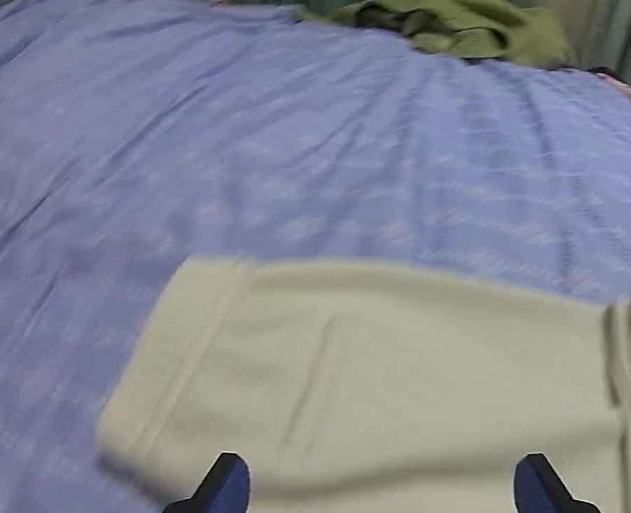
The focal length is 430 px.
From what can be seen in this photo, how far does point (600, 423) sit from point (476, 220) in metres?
0.219

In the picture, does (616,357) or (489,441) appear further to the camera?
(616,357)

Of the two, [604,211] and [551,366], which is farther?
[604,211]

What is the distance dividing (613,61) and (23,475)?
2325mm

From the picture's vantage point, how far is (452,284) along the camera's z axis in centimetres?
29.4

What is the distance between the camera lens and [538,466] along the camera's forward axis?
83mm

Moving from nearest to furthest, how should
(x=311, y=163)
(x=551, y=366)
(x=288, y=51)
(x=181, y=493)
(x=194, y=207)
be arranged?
1. (x=181, y=493)
2. (x=551, y=366)
3. (x=194, y=207)
4. (x=311, y=163)
5. (x=288, y=51)

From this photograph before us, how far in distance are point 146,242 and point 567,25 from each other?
204.1cm

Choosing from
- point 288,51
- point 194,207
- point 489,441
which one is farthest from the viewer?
point 288,51

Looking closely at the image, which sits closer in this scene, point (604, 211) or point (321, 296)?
point (321, 296)

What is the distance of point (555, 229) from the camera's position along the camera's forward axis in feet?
1.233

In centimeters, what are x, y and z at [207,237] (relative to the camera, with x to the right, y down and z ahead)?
(-9.4, -1.8, 37.0)

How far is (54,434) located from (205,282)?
0.506 ft

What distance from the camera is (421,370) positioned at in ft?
0.827

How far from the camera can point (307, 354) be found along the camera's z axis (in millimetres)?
251

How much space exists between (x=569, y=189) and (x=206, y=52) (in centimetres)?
65.8

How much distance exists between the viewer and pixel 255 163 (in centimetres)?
45.2

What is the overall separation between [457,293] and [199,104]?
1.567ft

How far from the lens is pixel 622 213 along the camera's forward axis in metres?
0.418

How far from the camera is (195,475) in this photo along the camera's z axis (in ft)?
0.643

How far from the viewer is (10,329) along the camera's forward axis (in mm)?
314

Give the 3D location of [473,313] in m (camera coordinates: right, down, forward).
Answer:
(0.108, 0.038, 0.282)

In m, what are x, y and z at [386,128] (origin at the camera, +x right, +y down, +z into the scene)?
(0.082, -0.158, 0.508)
